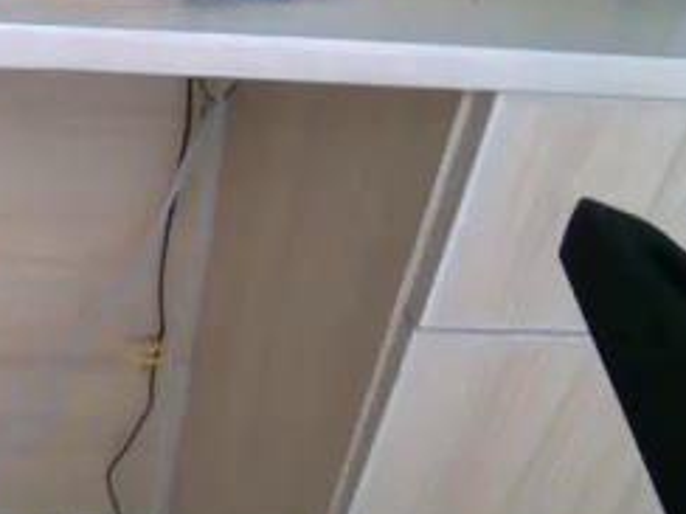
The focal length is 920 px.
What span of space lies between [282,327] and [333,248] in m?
0.13

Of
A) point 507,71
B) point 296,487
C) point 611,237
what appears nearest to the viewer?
point 611,237

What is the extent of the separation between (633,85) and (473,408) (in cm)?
19.9

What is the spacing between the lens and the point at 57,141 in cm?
87.3

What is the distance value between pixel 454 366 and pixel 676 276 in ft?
1.26

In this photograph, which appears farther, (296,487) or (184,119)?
(184,119)

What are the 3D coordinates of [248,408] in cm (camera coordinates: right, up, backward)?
(-8.1, -13.1, -78.3)

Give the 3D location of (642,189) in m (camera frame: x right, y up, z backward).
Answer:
(0.132, 0.030, -0.454)

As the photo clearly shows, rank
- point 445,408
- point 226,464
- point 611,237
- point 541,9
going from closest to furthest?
point 611,237
point 541,9
point 445,408
point 226,464

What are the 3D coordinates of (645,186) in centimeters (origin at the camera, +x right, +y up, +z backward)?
(13.3, 3.1, -45.3)

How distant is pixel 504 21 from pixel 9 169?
614 millimetres

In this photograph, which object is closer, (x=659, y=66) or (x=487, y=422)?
(x=659, y=66)

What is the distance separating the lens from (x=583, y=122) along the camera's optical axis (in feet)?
1.38

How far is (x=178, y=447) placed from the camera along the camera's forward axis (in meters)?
1.14

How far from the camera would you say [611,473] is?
0.60m

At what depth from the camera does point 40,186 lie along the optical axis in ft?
2.95

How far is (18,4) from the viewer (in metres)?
0.34

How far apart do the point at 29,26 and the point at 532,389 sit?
0.33 metres

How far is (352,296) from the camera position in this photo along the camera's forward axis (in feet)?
1.80

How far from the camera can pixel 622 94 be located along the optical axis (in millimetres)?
412

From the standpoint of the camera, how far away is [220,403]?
2.952 ft

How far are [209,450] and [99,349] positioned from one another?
20.2 centimetres
